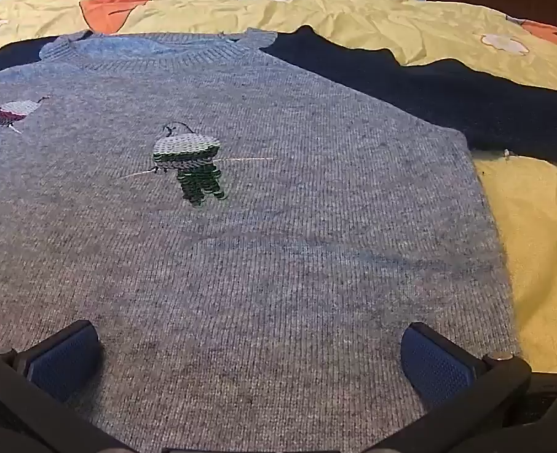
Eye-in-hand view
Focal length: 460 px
* **the point at x=530, y=397 observed depth (millimetres):** 77
* **the point at x=342, y=418 distance to camera (millimetres):** 121
* **lens-to-point at x=283, y=387 distance (millimetres):** 128
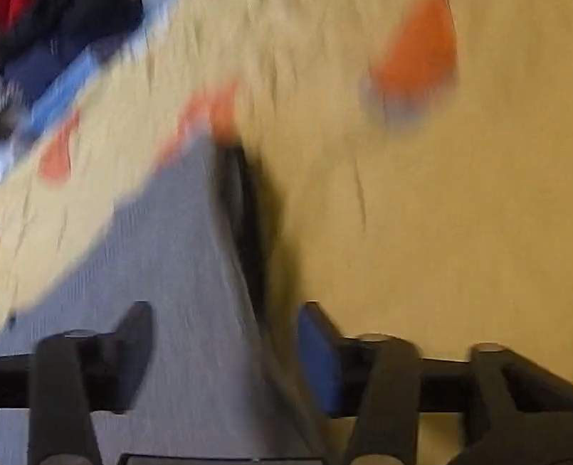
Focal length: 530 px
* **the point at x=20, y=170 observed depth (millimetres):** 723
* **the point at x=333, y=279 distance to camera (millimetres):** 206
* **lens-to-point at x=508, y=89 distance (millimetres):** 190
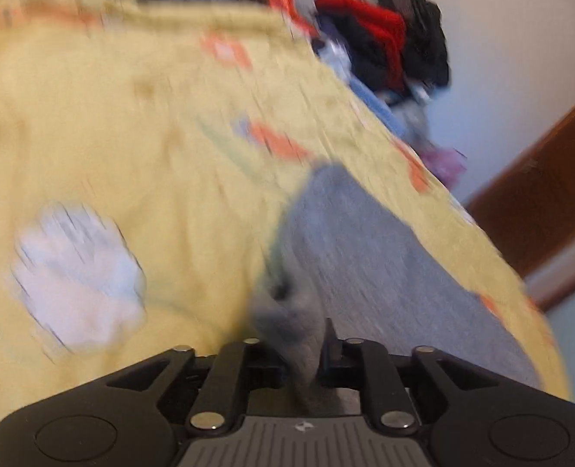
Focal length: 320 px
* **the point at x=446, y=7 observed depth (millimetres):** 1640
* **the point at x=230, y=206 distance to camera (millimetres):** 206
* **lens-to-point at x=96, y=138 distance (millimetres):** 165
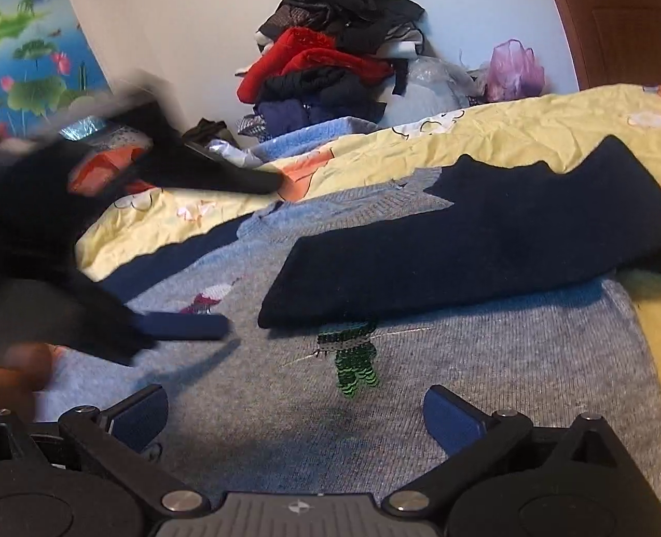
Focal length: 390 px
* **the point at x=525, y=17 observed depth (millimetres):** 1498
* **the point at x=451, y=5 distance to camera (millimetres):** 1618
* **lens-to-point at x=20, y=65 distance (millimetres):** 1530
